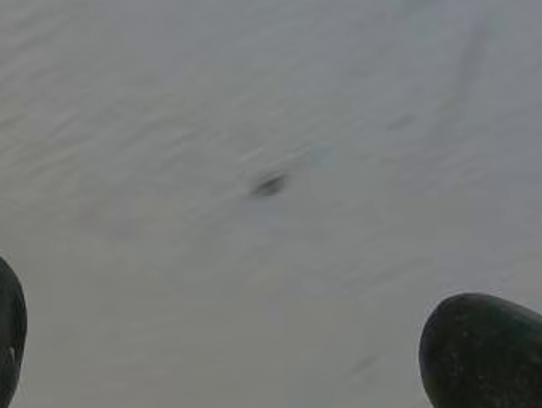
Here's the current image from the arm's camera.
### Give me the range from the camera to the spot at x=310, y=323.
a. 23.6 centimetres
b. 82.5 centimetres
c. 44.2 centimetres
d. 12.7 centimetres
a

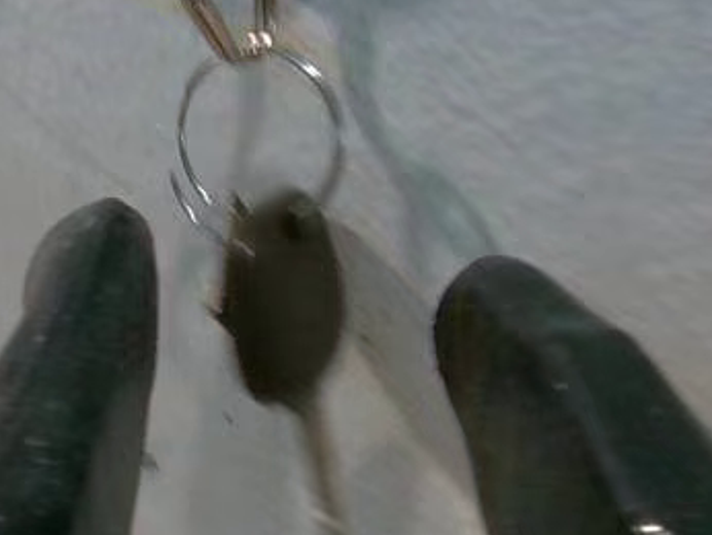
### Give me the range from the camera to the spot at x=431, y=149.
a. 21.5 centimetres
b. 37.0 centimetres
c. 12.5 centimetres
c

